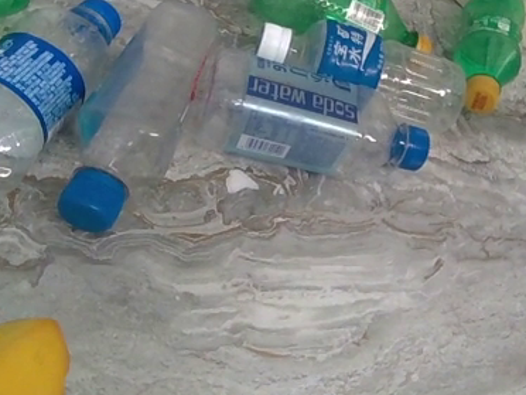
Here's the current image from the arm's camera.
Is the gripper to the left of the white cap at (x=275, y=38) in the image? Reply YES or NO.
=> NO
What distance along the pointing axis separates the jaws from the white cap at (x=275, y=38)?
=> 32 cm
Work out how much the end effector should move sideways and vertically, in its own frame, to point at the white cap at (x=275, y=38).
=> 5 cm left, then 4 cm down
